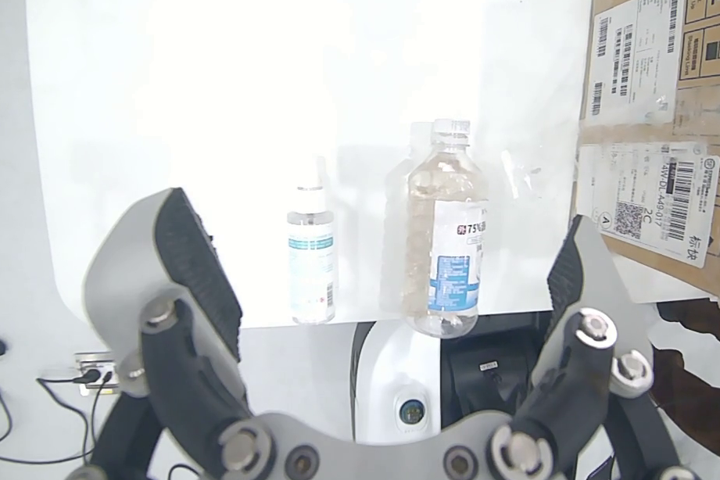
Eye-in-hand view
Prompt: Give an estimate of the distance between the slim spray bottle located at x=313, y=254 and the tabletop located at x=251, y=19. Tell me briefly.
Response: Just about 8 inches.

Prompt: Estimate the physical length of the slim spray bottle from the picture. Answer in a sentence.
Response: It measures roughly 5 inches.

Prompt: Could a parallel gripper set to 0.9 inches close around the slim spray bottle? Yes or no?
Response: no

